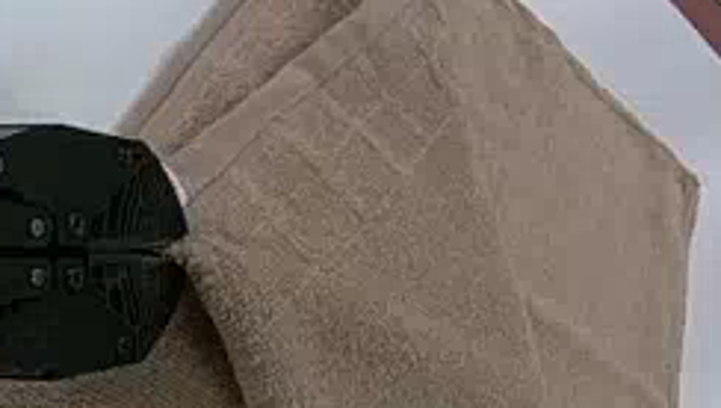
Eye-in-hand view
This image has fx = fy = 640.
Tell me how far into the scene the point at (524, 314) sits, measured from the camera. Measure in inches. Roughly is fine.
12 inches
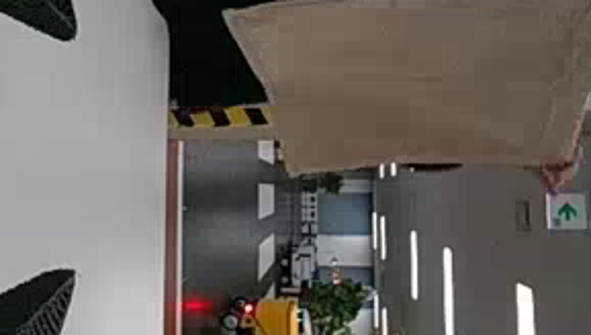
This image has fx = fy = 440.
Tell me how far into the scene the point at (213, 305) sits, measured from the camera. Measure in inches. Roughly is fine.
167 inches
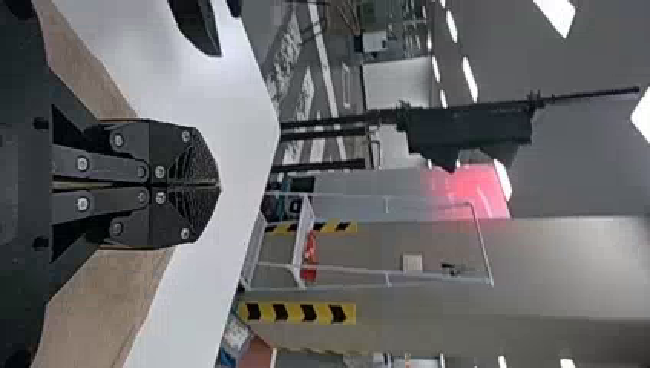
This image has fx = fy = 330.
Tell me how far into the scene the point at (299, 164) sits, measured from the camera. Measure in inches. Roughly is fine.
90 inches
